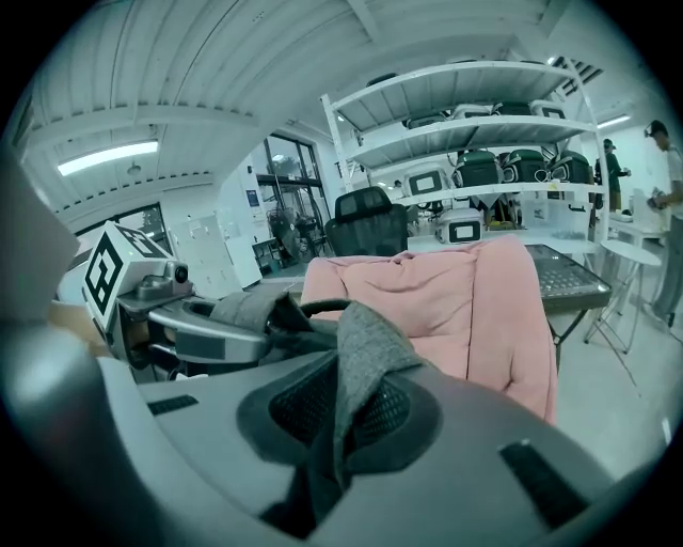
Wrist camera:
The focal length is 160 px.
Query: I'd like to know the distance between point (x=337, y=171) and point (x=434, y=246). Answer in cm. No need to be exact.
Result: That's roughly 744 cm.
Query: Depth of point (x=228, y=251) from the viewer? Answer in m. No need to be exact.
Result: The depth is 2.82 m.
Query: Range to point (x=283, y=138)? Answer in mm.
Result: 4687 mm or so.
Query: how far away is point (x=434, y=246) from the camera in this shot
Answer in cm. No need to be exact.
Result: I'd say 115 cm.
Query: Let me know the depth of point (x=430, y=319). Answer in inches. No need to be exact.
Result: Somewhere near 15 in.
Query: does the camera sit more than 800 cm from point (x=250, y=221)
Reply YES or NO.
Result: NO
